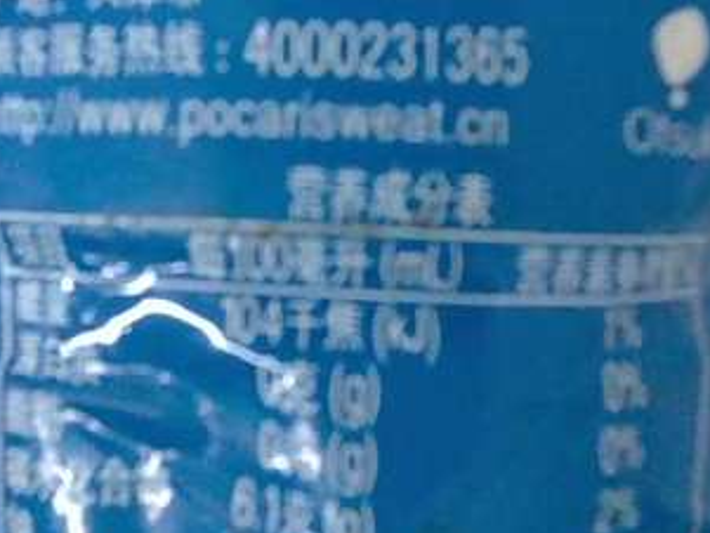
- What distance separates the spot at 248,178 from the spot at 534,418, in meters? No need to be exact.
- 0.02 meters
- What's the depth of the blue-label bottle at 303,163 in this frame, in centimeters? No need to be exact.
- 5 centimeters
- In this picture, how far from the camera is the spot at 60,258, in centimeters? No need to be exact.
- 5 centimeters
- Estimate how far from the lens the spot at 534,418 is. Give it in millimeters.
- 56 millimeters
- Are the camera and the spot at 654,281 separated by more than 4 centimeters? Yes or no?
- yes
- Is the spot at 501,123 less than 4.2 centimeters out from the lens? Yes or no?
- no
